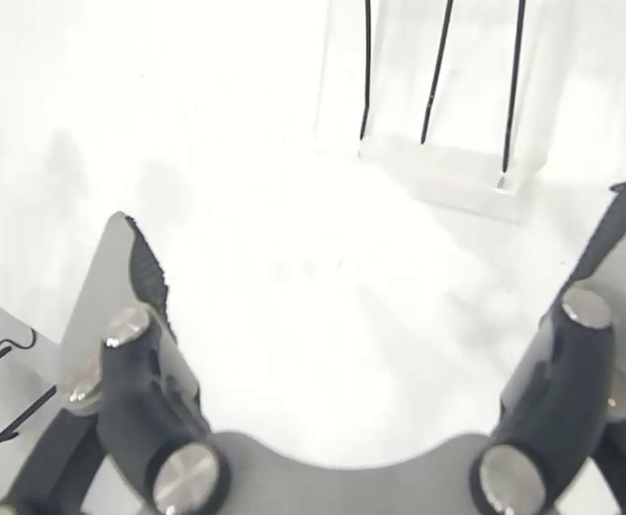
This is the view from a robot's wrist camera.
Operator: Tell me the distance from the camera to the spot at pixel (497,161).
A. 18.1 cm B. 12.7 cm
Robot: A
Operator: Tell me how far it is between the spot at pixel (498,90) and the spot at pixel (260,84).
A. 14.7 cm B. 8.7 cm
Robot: A
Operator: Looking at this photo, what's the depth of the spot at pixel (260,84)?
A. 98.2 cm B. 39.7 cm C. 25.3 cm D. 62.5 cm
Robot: C
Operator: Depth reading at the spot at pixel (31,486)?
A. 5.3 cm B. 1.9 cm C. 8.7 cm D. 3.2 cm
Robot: C
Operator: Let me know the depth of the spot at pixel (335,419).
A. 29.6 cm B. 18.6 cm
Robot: A
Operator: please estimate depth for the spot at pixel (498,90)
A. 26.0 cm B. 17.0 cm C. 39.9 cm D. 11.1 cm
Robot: B
